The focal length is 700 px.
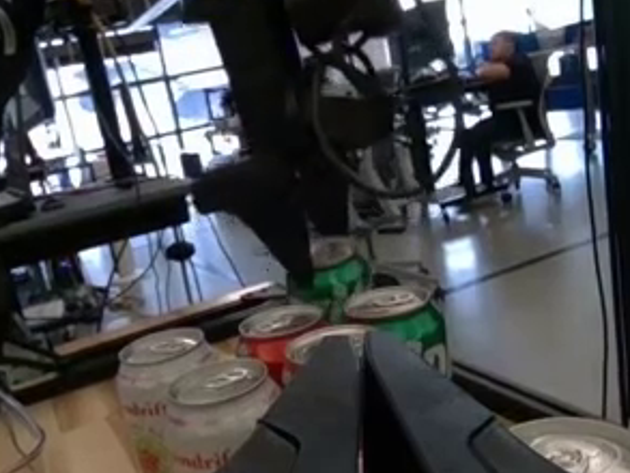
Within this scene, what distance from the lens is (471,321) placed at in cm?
285.6

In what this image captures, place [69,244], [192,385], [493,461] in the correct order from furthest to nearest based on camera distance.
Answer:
[69,244] → [192,385] → [493,461]

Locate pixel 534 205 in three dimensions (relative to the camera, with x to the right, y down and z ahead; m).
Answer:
(1.348, -0.190, 4.424)

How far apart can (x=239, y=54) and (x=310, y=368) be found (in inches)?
16.27

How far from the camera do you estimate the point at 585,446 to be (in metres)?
0.243

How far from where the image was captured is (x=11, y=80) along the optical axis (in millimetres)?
604

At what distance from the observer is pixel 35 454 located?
1.948 feet

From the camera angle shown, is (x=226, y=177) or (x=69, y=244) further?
(x=69, y=244)

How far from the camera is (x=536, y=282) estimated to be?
3.186 metres

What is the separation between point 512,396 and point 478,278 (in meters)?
2.845

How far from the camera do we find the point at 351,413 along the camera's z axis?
0.253 feet

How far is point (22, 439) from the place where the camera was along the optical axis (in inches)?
25.01

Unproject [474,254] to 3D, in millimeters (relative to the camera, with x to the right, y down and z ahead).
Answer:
(805, 96, 3635)

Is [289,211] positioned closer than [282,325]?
No

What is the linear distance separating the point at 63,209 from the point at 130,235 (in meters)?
0.117

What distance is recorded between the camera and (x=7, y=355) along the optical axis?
74.6 centimetres

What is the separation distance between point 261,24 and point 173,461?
0.287 metres

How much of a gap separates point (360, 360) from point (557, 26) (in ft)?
16.546

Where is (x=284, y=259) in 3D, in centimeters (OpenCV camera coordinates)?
(-2.3, 1.6, 50.0)

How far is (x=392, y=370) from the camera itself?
0.091m

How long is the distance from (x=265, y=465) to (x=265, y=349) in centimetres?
35.5

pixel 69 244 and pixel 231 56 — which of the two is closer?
pixel 231 56

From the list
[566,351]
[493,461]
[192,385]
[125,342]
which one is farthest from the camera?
[566,351]
